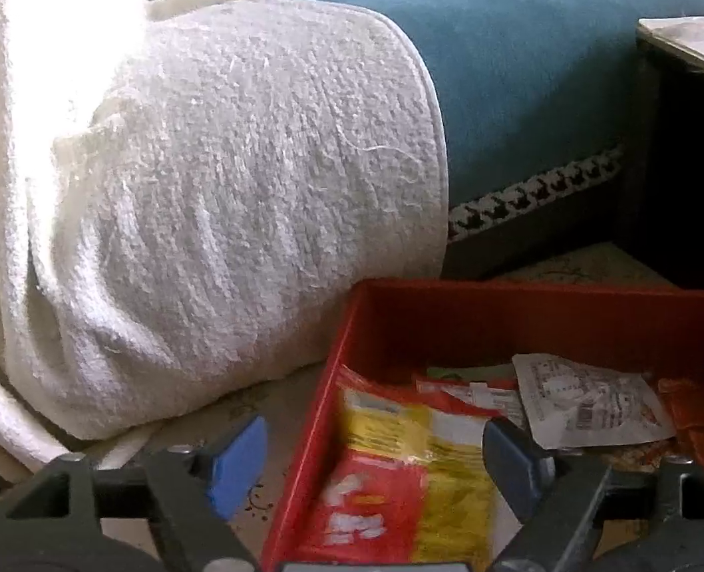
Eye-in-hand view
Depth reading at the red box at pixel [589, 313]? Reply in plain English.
22.8 cm.
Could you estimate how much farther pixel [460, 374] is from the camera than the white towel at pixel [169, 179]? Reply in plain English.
Around 6.8 cm, I think.
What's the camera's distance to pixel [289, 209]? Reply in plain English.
Approximately 20.9 cm.
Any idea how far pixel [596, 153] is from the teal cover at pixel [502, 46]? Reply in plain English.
approx 9.6 cm
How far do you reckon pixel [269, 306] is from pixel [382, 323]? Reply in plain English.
About 6.6 cm, straight-line.
